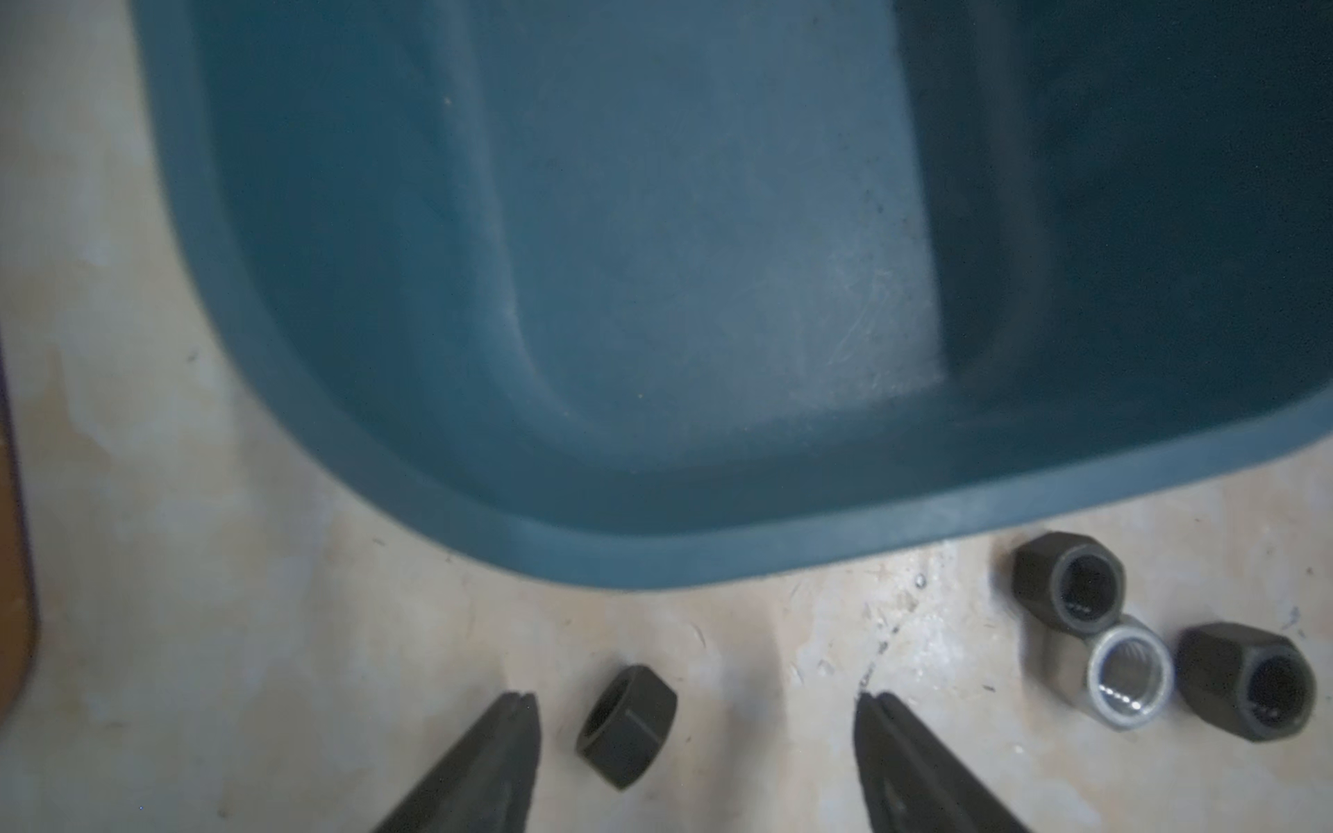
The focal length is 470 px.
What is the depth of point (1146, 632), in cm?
11.5
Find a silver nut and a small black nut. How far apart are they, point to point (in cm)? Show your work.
Silver nut: pixel (1113, 672), depth: about 11.7 cm
Small black nut: pixel (1066, 570), depth: about 11.7 cm
Gap in the image plane: about 2.7 cm
Depth gap = 11.7 - 11.7 = 0.0 cm
Distance = sqrt(gap in the image plane^2 + depth gap^2) = sqrt(2.7^2 + 0.0^2) = 2.7 cm
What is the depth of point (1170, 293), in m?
0.09
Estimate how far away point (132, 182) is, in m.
0.10
